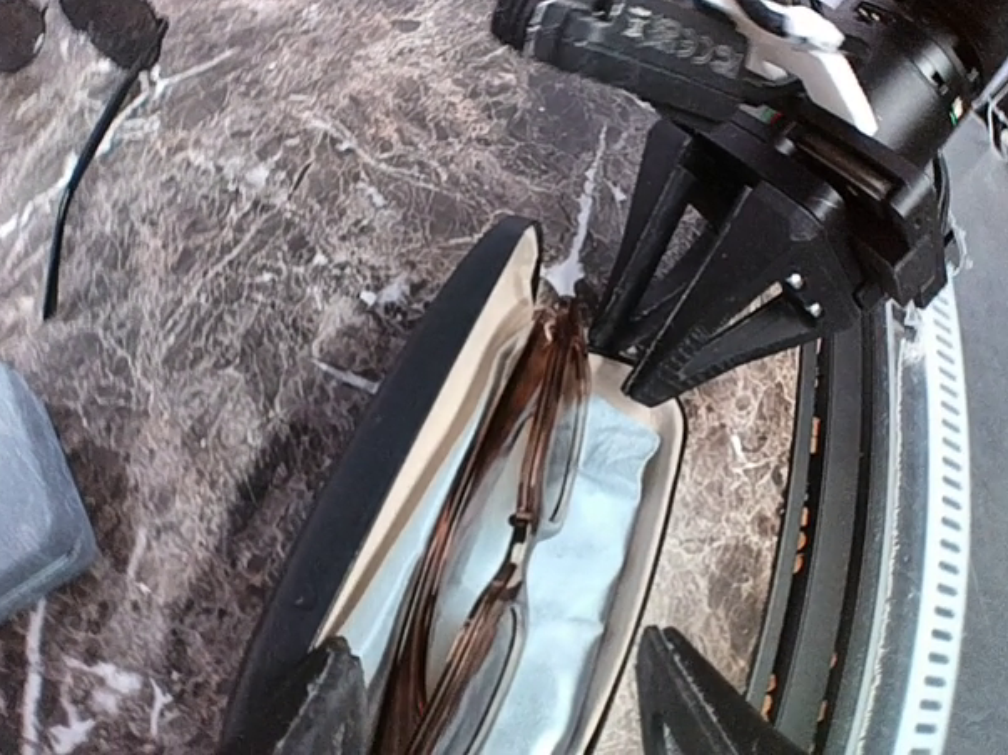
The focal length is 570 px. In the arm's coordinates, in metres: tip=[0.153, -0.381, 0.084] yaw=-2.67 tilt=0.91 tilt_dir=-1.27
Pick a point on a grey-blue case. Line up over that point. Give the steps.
Grey-blue case: pixel (10, 496)
Going straight down, the gripper lands at: (461, 649)
Gap right in the image ≈ -0.128 m
Gap up in the image ≈ 0.026 m
Image right, in the arm's axes = (cos(yaw), sin(yaw)) = (cos(-2.67), sin(-2.67)) = (-0.891, -0.454)
Image up, in the arm's axes = (-sin(yaw), cos(yaw)) = (0.454, -0.891)
Move = gap right × image right + gap up × image up = -0.128 × (-0.891, -0.454) + 0.026 × (0.454, -0.891) = (0.126, 0.035) m
New position = tip + move = (0.153, -0.381) + (0.126, 0.035) = (0.279, -0.346) m
Distance to move = √(0.126² + 0.035²) = 0.131 m
Lined up before the move (within 0.02 m)? 0.131 ≥ 0.02, so no
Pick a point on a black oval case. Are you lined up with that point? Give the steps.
Black oval case: pixel (361, 488)
Going straight down, the gripper lands at: (461, 649)
Gap right in the image ≈ -0.026 m
Gap up in the image ≈ 0.032 m
Image right, in the arm's axes = (cos(yaw), sin(yaw)) = (cos(-2.67), sin(-2.67)) = (-0.891, -0.454)
Image up, in the arm's axes = (-sin(yaw), cos(yaw)) = (0.454, -0.891)
Move = gap right × image right + gap up × image up = -0.026 × (-0.891, -0.454) + 0.032 × (0.454, -0.891) = (0.038, -0.017) m
New position = tip + move = (0.153, -0.381) + (0.038, -0.017) = (0.191, -0.398) m
Distance to move = √(0.038² + (-0.017)²) = 0.042 m
Lined up (within 0.02 m)? 0.042 ≥ 0.02, so no
